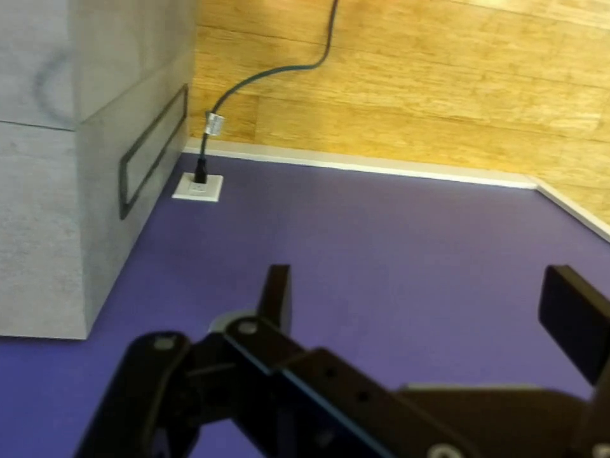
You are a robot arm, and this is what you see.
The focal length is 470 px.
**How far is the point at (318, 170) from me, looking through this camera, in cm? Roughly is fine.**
Somewhere near 111 centimetres.

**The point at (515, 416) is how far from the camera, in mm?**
Its depth is about 87 millimetres.

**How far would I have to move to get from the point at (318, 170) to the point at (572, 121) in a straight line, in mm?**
Roughly 728 millimetres in a straight line.

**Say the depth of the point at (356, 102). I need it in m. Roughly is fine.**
About 1.15 metres.

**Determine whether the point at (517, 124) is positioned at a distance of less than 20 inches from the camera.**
nope

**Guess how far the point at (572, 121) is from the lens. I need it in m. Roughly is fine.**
Its depth is about 1.24 metres.

